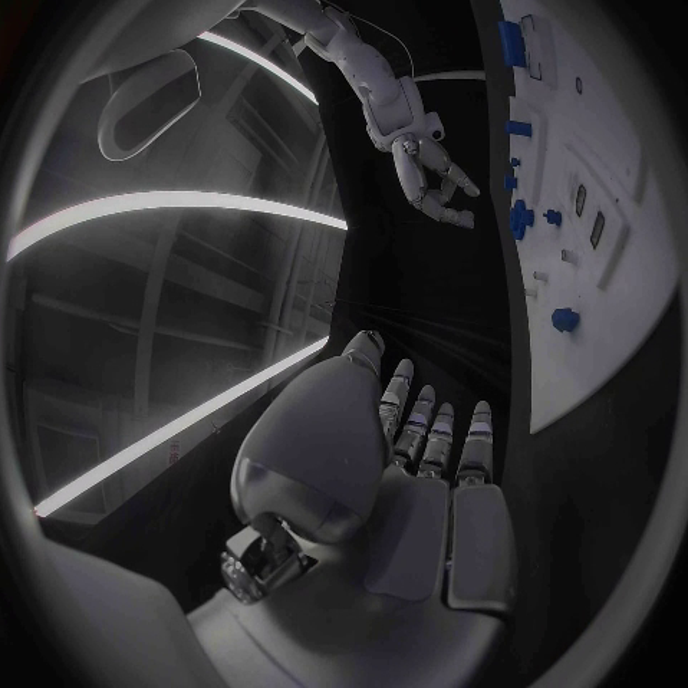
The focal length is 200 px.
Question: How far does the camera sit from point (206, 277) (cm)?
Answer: 171 cm

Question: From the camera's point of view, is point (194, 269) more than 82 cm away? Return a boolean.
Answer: true

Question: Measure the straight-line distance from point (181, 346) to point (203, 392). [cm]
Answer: 50 cm

